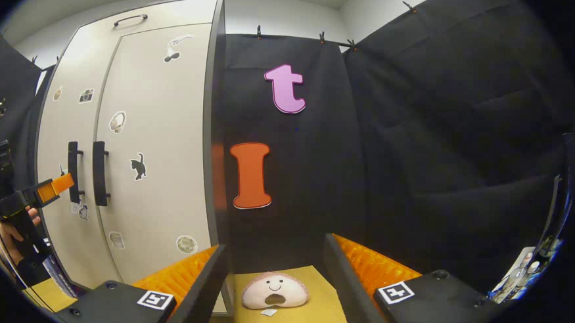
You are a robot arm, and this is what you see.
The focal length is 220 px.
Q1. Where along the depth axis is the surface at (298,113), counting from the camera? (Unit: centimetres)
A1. 94.1 centimetres

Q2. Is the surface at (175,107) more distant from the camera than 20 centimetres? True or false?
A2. true

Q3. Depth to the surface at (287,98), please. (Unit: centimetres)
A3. 92.7 centimetres

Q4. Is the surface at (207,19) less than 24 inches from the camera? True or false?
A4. true

